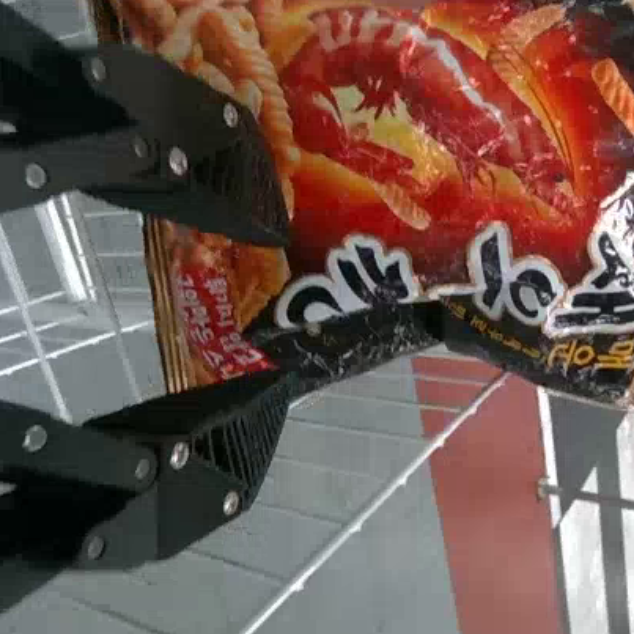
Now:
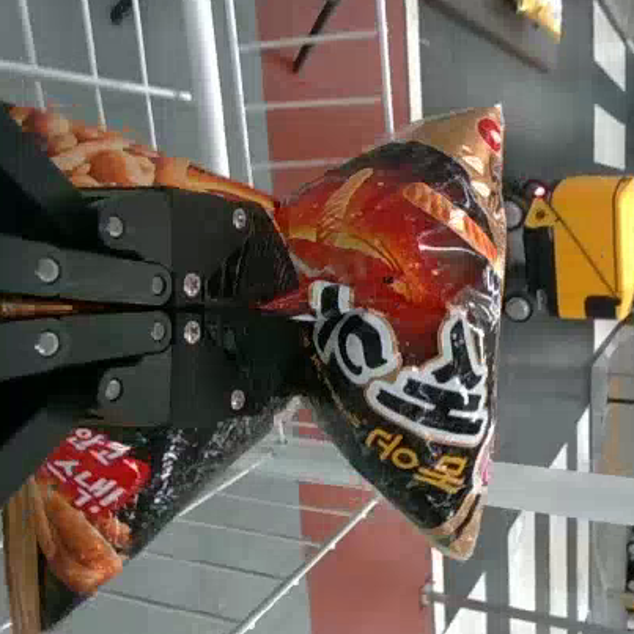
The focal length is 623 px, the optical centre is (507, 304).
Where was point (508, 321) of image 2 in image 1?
hidden
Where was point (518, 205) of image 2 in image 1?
hidden
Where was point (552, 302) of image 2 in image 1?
out of view
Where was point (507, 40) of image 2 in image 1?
out of view
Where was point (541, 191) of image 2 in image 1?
out of view
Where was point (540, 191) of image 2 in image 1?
out of view
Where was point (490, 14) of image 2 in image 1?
out of view
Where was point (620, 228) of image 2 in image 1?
out of view
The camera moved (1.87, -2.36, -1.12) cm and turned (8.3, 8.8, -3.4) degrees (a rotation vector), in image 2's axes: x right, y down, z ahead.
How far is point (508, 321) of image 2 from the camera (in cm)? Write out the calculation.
Same point in image 1: hidden, so can't triangulate
Depth: about 372.0 cm
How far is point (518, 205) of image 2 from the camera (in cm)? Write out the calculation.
Same point in image 1: hidden, so can't triangulate
Depth: about 329.4 cm
